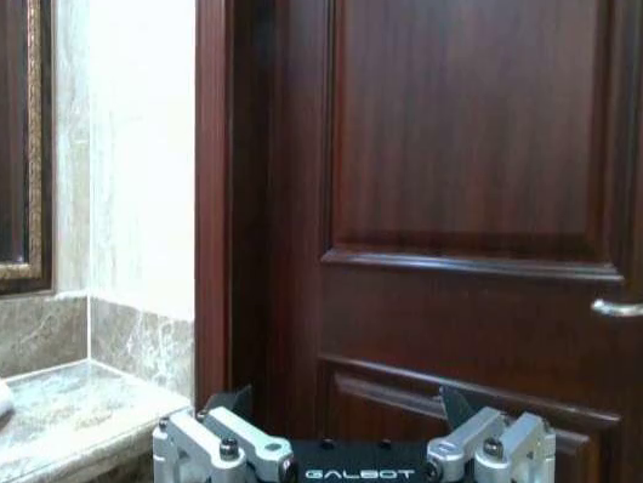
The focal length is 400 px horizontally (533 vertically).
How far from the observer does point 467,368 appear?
0.559 m

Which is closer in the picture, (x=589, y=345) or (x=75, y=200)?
(x=589, y=345)

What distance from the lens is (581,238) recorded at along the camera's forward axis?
487 millimetres

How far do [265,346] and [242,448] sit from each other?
62.9 cm

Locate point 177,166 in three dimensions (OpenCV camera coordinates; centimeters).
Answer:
(-27.2, -10.5, 75.6)

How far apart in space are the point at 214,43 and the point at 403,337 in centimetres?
47.6

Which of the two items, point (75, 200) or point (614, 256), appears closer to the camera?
point (614, 256)

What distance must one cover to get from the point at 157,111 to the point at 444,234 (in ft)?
1.910

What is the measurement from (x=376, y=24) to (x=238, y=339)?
457mm

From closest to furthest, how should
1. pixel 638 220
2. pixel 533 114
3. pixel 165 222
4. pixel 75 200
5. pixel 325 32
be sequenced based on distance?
1. pixel 638 220
2. pixel 533 114
3. pixel 325 32
4. pixel 165 222
5. pixel 75 200

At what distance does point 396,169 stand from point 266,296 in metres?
0.303

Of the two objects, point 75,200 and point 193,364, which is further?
point 75,200

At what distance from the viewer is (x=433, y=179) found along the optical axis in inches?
23.17

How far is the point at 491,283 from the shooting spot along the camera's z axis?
0.543 metres

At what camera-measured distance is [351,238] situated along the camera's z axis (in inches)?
26.07

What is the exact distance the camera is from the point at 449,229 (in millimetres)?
575

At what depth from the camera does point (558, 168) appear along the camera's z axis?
502 mm

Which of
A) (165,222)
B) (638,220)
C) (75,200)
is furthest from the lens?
(75,200)

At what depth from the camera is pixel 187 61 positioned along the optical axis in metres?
0.754

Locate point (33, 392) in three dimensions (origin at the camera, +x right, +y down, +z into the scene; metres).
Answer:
(-0.525, 0.207, 0.714)

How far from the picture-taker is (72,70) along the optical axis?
885mm

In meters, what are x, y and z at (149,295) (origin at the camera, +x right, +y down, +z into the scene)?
(-0.341, 0.081, 0.787)

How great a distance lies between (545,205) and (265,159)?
464 mm
